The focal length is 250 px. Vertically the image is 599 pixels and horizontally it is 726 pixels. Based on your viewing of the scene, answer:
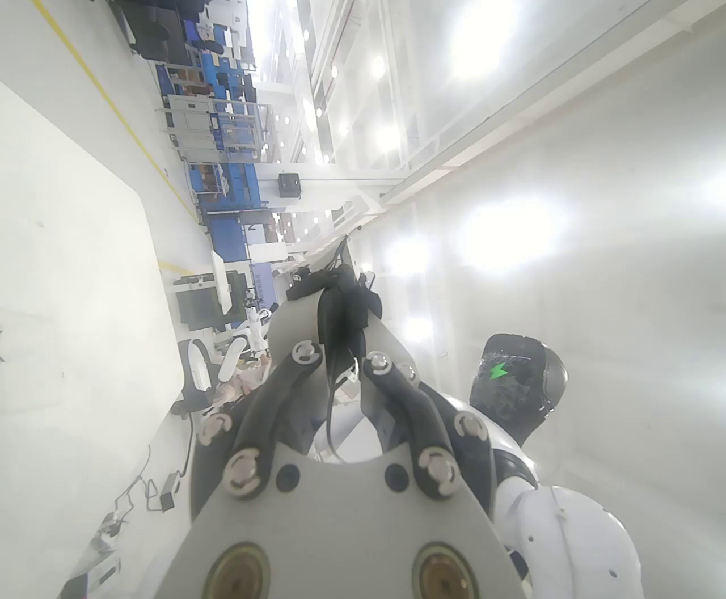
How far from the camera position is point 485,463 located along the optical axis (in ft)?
0.217

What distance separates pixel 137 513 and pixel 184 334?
2.002m

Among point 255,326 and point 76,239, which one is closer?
point 76,239

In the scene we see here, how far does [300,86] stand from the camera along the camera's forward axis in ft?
17.834

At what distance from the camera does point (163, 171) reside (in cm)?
368.0

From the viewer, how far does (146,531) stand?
159.8cm

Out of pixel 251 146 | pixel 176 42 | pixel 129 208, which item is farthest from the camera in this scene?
pixel 251 146

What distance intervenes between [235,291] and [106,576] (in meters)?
2.555

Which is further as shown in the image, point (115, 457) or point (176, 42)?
point (176, 42)

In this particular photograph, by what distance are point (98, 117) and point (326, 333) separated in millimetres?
3279

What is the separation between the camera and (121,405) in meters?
0.446

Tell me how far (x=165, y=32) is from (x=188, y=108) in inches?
53.38

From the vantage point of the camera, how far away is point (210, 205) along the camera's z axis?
5.341 metres

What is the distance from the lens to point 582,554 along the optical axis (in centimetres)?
29.2

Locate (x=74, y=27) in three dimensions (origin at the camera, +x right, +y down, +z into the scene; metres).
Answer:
(-2.132, -2.097, 1.962)

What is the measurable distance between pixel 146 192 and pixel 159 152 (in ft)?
4.114

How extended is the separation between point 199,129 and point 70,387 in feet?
19.032

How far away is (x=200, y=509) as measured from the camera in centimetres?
6.0

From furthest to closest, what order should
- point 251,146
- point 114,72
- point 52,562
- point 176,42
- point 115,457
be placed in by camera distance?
1. point 251,146
2. point 176,42
3. point 114,72
4. point 115,457
5. point 52,562

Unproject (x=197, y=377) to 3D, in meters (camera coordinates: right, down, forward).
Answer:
(-1.483, 0.778, 2.468)

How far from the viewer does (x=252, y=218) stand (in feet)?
18.614

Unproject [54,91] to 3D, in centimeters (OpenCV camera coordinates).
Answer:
(-187.8, -131.7, 161.2)
